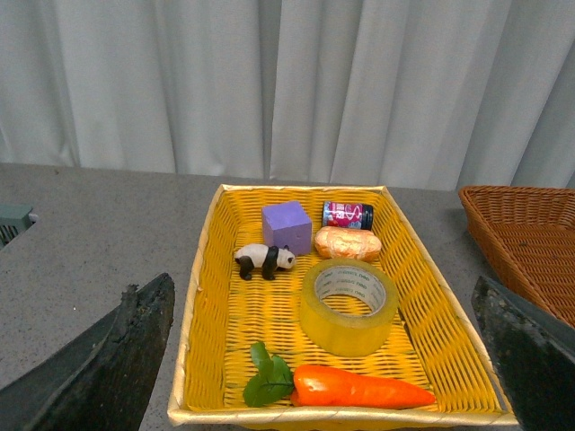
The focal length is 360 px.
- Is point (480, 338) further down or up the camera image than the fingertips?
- down
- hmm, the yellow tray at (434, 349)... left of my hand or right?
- right
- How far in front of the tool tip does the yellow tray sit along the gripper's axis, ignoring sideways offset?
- 18.0 centimeters
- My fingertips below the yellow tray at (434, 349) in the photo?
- no
